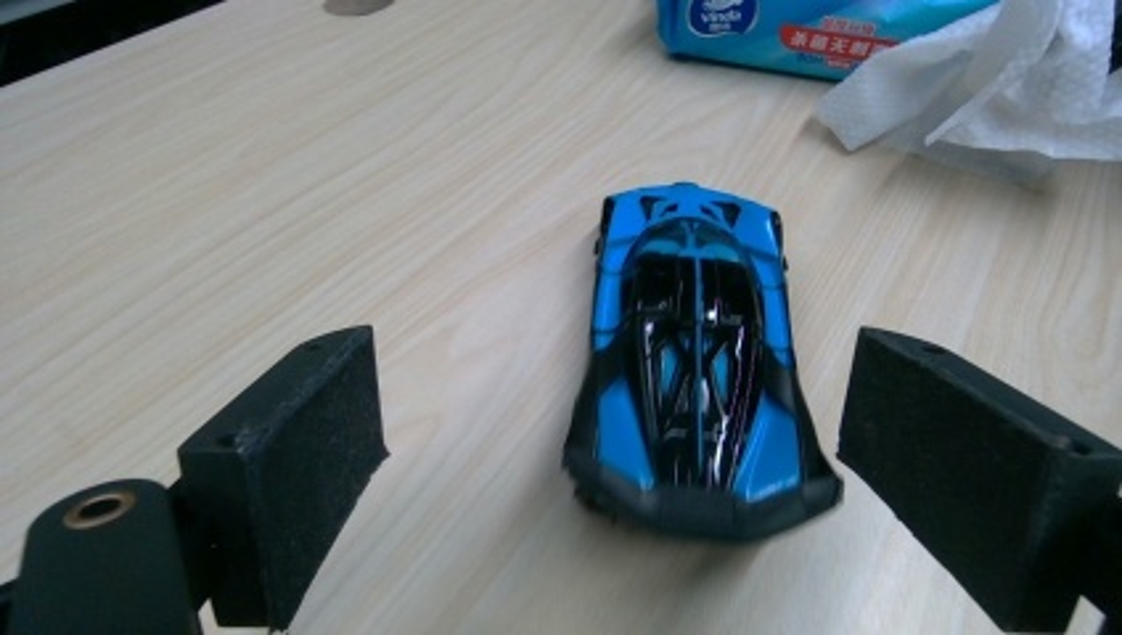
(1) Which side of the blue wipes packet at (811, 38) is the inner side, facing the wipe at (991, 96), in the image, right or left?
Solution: right
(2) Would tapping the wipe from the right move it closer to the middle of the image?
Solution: yes
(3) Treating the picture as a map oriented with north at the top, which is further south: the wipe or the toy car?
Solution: the toy car
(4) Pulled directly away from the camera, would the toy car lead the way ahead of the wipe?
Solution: no
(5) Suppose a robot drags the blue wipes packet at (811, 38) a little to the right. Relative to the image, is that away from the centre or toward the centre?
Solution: away from the centre
